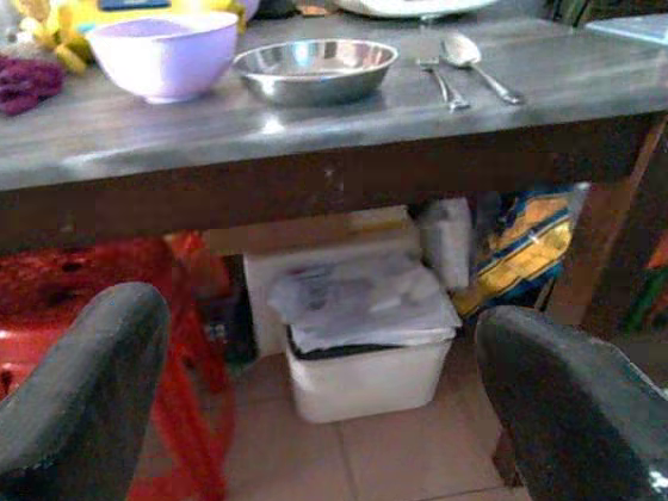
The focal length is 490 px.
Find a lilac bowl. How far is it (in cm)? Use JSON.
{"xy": [168, 59], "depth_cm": 43.4}
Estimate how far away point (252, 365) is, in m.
1.184
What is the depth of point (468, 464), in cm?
94.9
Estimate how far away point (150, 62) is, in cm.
43.5
